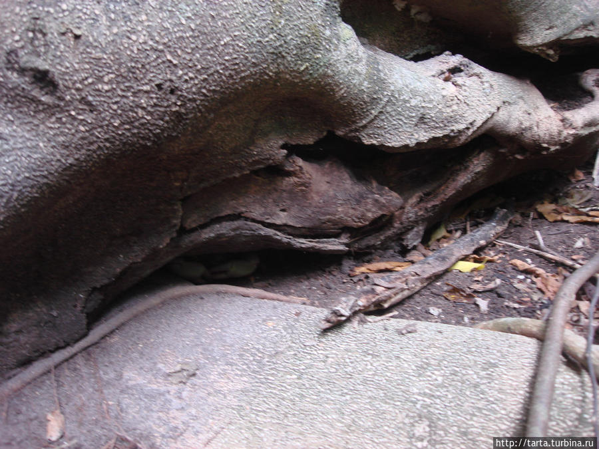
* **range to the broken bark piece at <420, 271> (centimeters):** 81
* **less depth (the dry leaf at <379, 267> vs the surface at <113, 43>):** surface at <113, 43>
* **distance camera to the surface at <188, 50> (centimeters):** 58
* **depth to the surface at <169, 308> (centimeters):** 72
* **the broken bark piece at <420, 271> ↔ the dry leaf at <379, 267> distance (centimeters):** 8
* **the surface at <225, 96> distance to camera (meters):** 0.62
